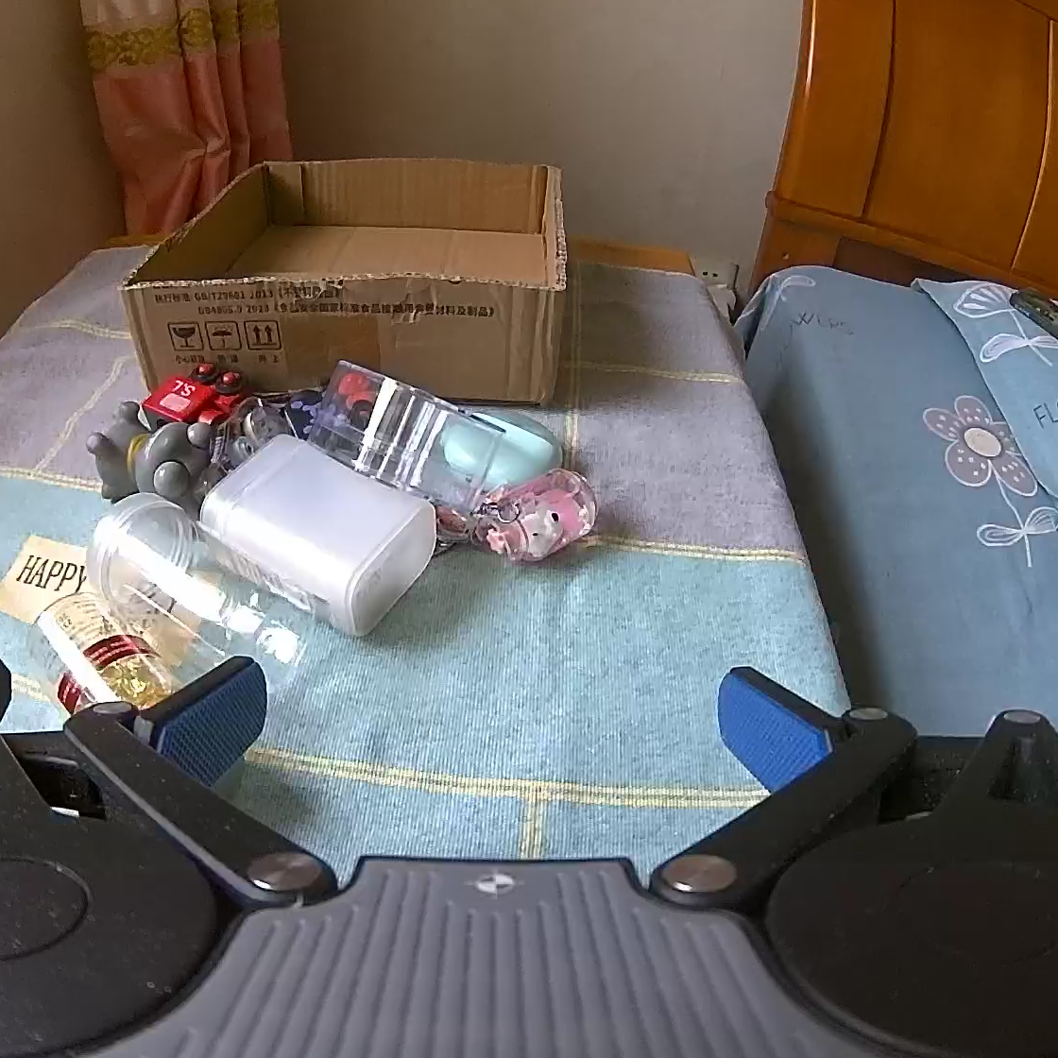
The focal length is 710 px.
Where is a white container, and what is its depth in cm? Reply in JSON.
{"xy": [342, 540], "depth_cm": 26.8}
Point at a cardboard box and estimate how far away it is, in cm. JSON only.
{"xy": [337, 289], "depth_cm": 34.9}
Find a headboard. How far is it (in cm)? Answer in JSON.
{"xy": [1009, 106], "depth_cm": 62.5}
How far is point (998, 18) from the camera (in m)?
0.573
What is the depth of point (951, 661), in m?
0.410
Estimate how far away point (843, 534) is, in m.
0.514
